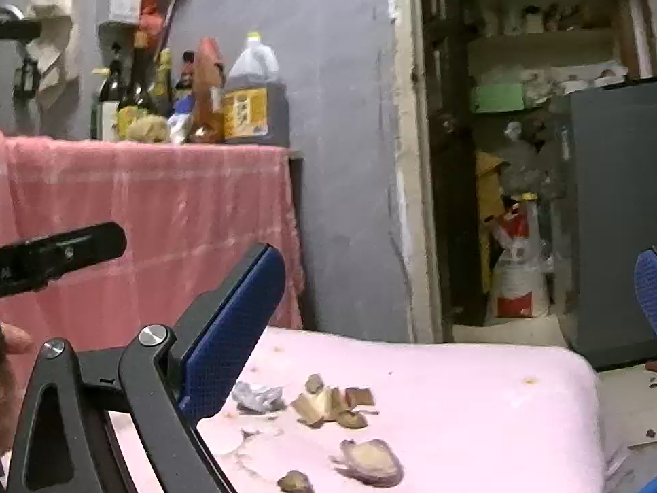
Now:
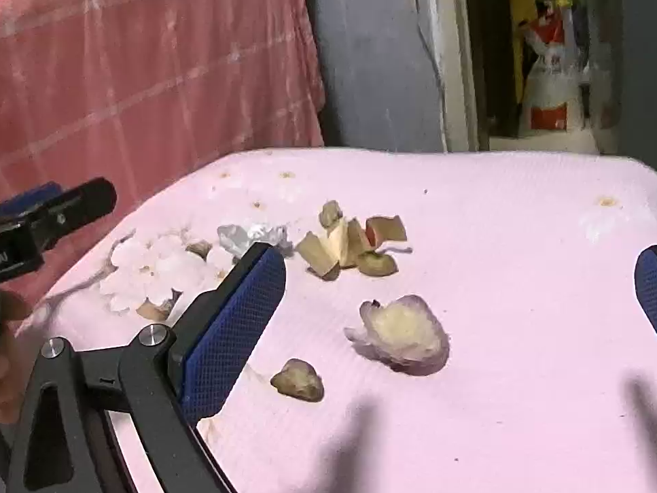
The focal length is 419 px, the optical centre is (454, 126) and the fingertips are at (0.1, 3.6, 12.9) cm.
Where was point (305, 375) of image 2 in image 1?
[301, 480]
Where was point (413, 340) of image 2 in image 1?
[379, 466]
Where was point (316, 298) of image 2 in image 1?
[306, 438]
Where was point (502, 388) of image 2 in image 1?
out of view
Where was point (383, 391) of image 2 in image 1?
out of view
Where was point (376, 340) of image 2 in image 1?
[352, 463]
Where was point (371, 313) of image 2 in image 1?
[348, 447]
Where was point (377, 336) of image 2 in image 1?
[353, 460]
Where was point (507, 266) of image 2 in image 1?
[451, 425]
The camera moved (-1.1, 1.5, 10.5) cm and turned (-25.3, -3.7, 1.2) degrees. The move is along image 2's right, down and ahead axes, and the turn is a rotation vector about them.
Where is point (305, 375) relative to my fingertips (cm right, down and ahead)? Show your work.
Same point in image 1: (301, 480)
Lens distortion: too large to triangulate
Depth ≈ 14.7 cm
Right of the camera ≈ -6.3 cm
Down from the camera ≈ 10.6 cm
From the fingertips = (right, down, depth) - fingertips = (-6.3, 10.6, 14.7) - (0.1, 3.6, 12.9) = (-6.4, 7.0, 1.8) cm
If I closed now, would that point be between the fingertips? no
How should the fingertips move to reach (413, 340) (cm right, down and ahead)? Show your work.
Same point in image 1: (379, 466)
Lens distortion: too large to triangulate
Depth ≈ 17.1 cm
Right of the camera ≈ -1.8 cm
Down from the camera ≈ 9.7 cm
From the fingertips = (right, down, depth) - fingertips = (-1.8, 9.7, 17.1) - (0.1, 3.6, 12.9) = (-1.9, 6.1, 4.2) cm
If I closed now, would that point be between the fingertips? no
